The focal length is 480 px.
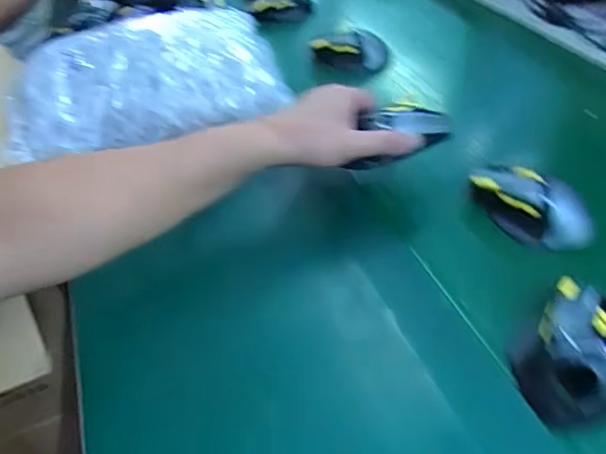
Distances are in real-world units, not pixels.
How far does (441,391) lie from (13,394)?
0.562 meters

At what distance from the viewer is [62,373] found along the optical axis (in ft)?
2.172

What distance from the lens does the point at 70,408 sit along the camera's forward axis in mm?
709

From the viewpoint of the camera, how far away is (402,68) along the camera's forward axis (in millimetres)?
716

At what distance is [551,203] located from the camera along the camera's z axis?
425mm

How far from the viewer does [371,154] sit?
428 millimetres

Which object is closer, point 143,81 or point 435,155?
point 143,81

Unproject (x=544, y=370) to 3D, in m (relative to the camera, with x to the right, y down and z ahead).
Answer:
(0.176, 0.104, 0.349)

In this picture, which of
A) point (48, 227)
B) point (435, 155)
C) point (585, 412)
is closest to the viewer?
point (585, 412)

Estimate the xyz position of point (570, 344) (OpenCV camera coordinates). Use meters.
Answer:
(0.186, 0.081, 0.333)

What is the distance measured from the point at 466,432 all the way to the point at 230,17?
1.921 feet

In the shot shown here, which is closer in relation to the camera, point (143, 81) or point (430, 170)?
point (143, 81)

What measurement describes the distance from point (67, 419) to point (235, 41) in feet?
1.961

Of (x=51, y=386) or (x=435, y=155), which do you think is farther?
(x=435, y=155)

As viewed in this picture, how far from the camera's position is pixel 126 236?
1.294ft

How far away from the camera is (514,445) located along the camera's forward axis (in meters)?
0.340

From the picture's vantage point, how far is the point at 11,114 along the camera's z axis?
55.2 centimetres

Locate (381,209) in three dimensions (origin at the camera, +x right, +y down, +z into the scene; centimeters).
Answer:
(8.7, -1.9, 53.6)

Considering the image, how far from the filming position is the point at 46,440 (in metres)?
0.717

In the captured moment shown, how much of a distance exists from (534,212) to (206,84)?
0.378 meters

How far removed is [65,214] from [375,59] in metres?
0.507

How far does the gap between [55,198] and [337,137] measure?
0.232 m

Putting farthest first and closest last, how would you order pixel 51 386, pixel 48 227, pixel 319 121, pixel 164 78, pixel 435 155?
pixel 435 155 → pixel 51 386 → pixel 164 78 → pixel 319 121 → pixel 48 227
